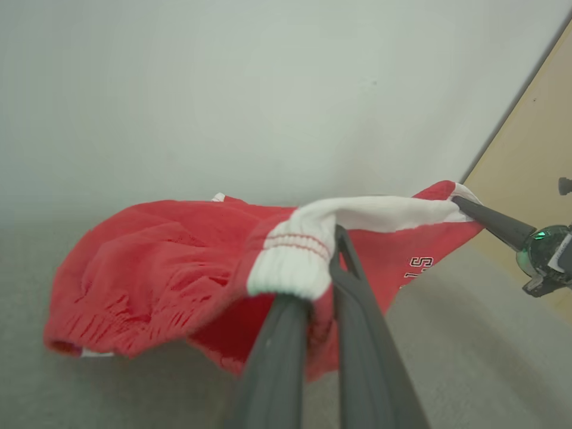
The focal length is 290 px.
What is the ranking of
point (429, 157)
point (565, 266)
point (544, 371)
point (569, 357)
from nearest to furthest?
point (565, 266), point (544, 371), point (569, 357), point (429, 157)

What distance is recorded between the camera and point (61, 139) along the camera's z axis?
0.364 meters

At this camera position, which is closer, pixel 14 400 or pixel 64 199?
pixel 14 400

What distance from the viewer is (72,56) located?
1.081 ft

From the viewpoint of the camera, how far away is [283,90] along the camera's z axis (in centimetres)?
49.2

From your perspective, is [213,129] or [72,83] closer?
[72,83]

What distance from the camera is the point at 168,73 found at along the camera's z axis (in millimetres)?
389

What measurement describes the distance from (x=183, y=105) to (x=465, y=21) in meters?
0.660

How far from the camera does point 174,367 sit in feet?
0.633

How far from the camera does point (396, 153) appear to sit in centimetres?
77.5

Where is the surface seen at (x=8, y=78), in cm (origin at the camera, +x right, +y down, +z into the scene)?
(-27.4, -13.5, 31.0)

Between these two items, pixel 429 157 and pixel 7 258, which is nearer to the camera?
pixel 7 258

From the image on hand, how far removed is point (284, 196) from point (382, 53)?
34.7 centimetres

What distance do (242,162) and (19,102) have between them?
11.23 inches

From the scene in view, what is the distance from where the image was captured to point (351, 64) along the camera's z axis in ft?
1.782

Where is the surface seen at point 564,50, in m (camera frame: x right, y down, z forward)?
(0.855, -0.512, 0.789)

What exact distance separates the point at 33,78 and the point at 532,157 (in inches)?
48.64

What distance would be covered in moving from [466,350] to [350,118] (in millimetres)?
478

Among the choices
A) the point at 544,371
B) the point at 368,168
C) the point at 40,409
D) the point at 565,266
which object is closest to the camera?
the point at 40,409

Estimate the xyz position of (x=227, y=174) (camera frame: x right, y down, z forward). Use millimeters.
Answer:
(-98, -68, 519)

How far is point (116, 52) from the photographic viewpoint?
13.74 inches

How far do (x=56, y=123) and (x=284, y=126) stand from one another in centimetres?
31.7

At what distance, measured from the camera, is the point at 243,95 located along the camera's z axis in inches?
18.09
